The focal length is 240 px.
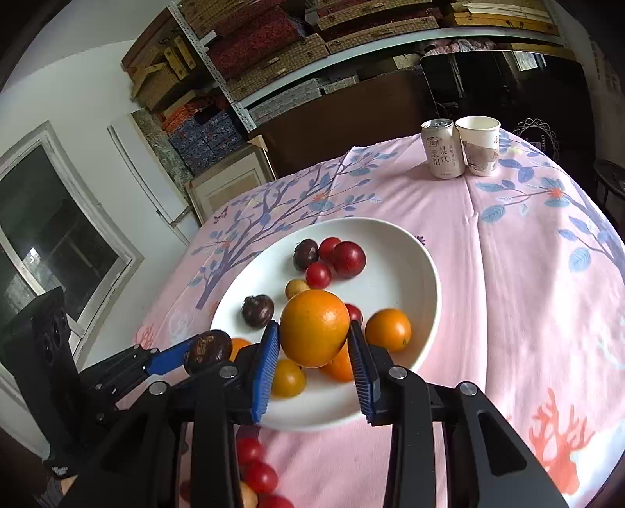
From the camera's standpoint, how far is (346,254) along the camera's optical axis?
10.03 inches

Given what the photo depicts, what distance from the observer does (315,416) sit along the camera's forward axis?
0.164 m

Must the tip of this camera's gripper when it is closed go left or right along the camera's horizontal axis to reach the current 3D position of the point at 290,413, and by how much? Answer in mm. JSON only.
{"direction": "left", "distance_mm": 21}

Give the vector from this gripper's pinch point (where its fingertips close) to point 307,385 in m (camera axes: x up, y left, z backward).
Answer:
(-0.072, 0.007, -0.071)

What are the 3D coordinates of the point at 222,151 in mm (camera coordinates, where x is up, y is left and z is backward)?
(720, 577, -1309)

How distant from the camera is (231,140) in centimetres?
124.9

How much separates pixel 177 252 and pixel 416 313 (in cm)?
154.4

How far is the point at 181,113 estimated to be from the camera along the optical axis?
115.9 centimetres

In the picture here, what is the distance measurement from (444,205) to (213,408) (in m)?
0.338

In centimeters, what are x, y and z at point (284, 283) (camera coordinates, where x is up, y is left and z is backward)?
(-2.3, 3.9, -31.5)

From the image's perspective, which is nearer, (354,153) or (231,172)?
(354,153)

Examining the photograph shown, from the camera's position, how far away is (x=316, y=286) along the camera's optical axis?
26.8 centimetres

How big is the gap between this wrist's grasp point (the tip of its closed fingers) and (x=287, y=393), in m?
0.090

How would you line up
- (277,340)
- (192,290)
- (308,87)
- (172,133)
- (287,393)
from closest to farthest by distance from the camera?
(277,340)
(287,393)
(192,290)
(308,87)
(172,133)

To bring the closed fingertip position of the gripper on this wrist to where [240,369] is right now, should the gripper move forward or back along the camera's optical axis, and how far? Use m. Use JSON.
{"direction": "back", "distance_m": 0.053}

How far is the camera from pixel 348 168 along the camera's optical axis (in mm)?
500

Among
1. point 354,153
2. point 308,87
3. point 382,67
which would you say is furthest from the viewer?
point 308,87

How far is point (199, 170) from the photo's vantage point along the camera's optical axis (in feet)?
4.713

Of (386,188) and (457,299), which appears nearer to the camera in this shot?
(457,299)

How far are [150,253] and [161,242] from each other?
0.351 feet

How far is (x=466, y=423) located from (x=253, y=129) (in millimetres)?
1380

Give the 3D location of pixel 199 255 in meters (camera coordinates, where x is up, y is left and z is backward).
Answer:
(0.027, 0.282, -0.543)

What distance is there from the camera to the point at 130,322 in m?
1.005

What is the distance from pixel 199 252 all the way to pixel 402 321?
1.735ft

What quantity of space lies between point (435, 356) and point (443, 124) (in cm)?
33.2

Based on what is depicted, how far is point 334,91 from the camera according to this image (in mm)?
936

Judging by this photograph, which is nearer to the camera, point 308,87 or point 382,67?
point 382,67
